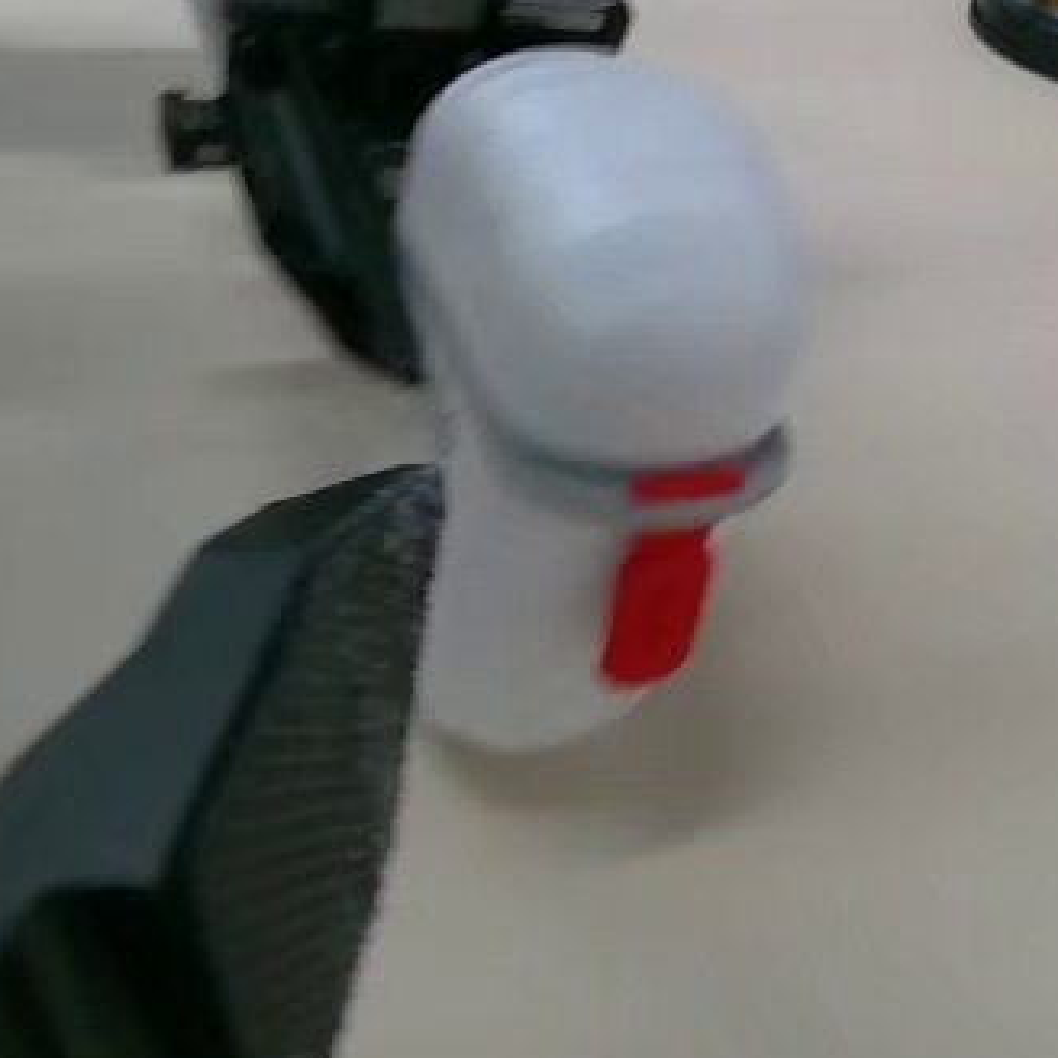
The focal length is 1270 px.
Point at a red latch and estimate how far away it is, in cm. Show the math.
Pixel: (666, 608)
Endpoints: (610, 599), (702, 613)
Size in the image = sqrt((702 - 610)^2 + (613 - 599)^2) = 93 px
Real size ≈ 1.3 cm
Depth = focal length * real size / size in the image = 1270 * 1.3 / 93 = 17.8 cm
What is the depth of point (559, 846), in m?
0.18
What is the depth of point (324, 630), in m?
0.07
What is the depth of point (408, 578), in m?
0.09
